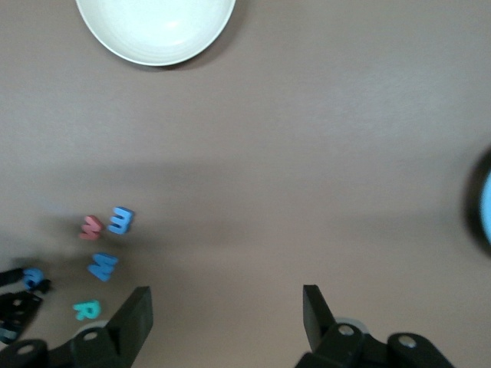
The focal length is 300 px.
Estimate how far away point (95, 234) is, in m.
0.421
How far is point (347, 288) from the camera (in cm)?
42.1
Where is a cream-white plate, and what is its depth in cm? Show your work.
Location: (149, 32)
Edge pixels: (92, 32), (220, 32)
Size in pixels = 220 - 92 = 128 px
True size ~ 15.8 cm
Distance from the camera = focal length * true size / size in pixels = 300 * 15.8 / 128 = 37.0 cm
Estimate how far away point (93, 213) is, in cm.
42.3
